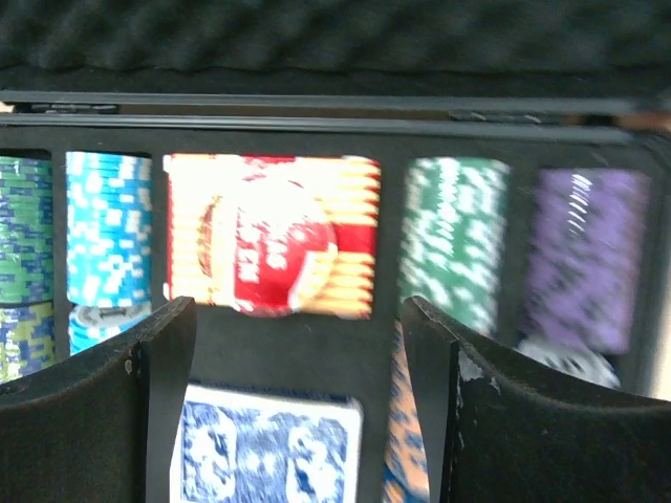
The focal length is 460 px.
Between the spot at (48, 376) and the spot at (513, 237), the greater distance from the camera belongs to the spot at (513, 237).
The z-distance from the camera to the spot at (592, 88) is 18.2 centimetres.
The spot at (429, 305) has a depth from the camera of 13.5 centimetres.
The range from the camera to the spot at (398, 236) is 19.4 centimetres.
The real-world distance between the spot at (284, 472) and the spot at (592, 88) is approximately 20.7 centimetres.
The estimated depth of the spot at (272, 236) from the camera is 19.2 centimetres.
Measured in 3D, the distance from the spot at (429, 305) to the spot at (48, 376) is 9.8 centimetres.
